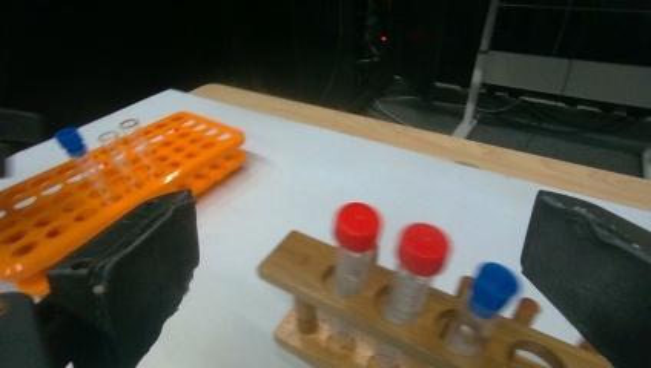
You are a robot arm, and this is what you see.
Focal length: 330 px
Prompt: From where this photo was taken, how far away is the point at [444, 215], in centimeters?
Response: Roughly 33.0 cm from the viewpoint.

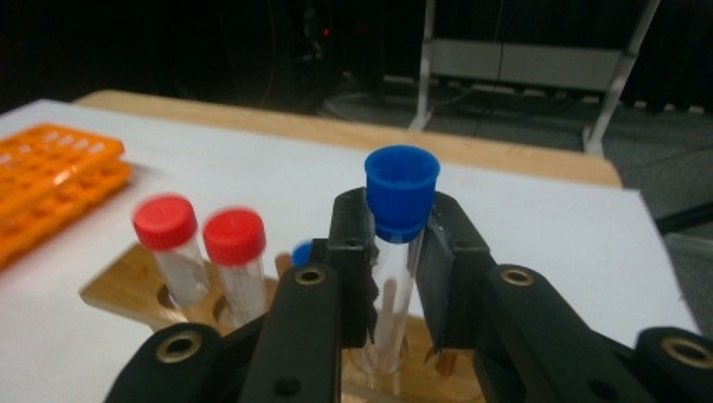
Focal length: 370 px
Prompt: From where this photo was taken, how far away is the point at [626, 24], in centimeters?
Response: Roughly 152.6 cm from the viewpoint.

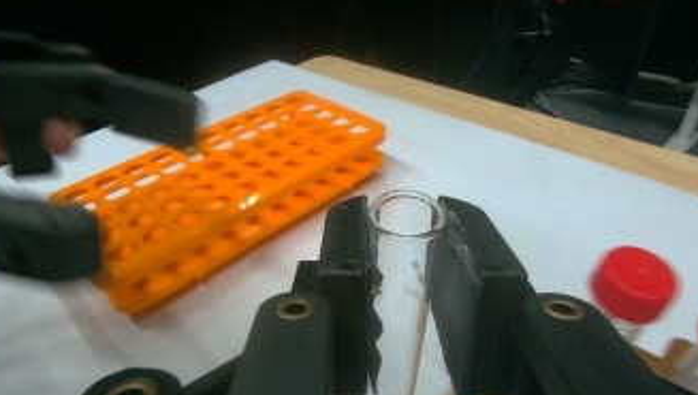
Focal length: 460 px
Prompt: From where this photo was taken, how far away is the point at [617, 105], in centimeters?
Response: Roughly 175.9 cm from the viewpoint.

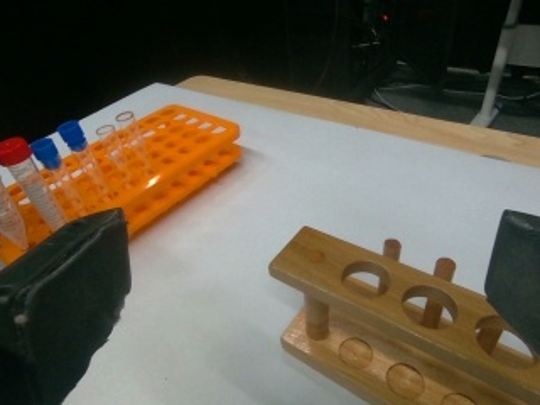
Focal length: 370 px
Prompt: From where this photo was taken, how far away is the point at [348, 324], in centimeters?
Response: Roughly 23.1 cm from the viewpoint.

